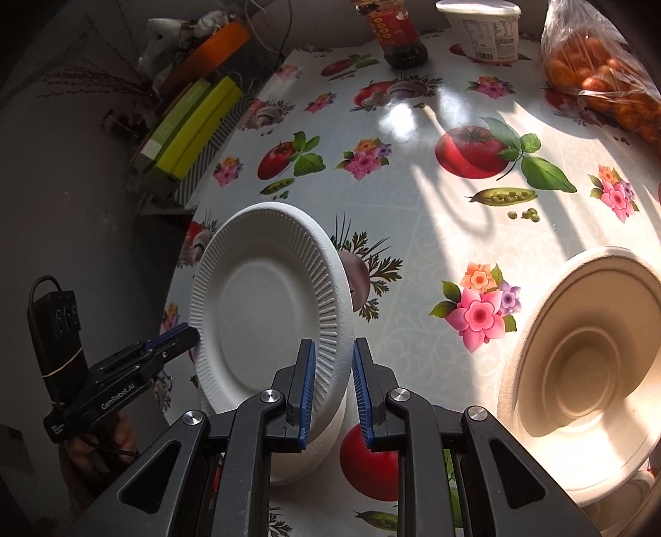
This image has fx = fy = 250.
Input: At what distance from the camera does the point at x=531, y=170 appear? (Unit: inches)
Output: 5.6
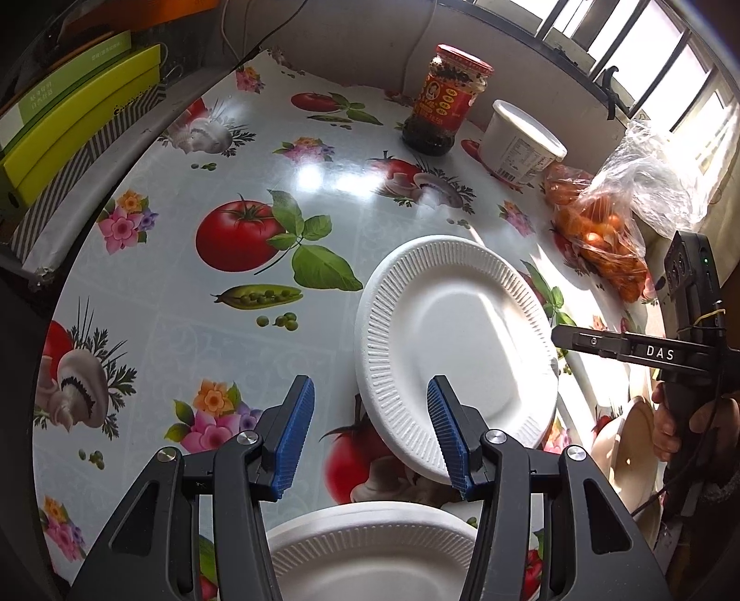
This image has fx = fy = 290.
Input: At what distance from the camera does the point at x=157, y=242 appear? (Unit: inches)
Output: 6.6
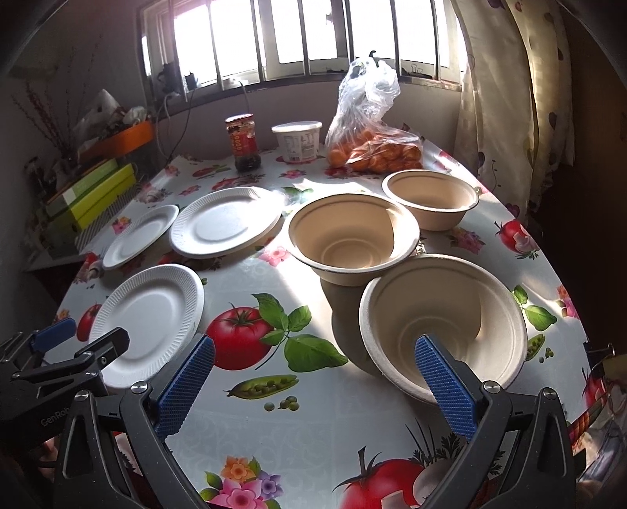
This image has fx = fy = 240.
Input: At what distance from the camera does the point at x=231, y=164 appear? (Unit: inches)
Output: 23.9
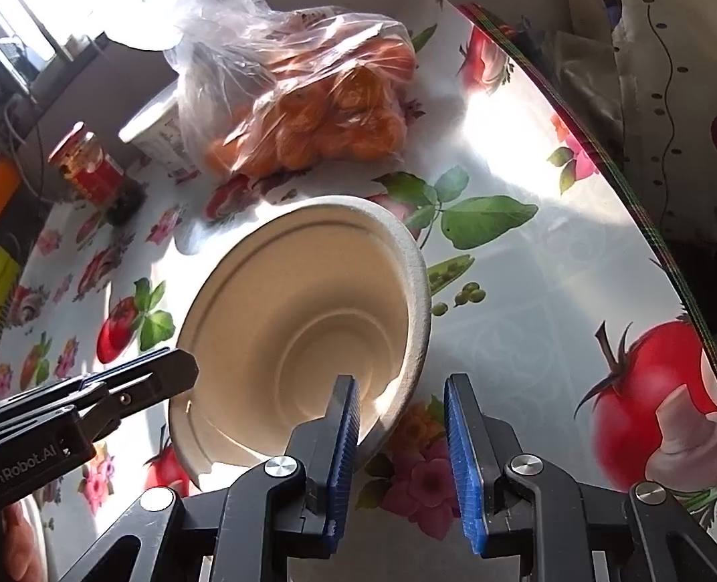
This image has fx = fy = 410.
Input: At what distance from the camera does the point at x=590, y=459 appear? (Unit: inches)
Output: 4.8
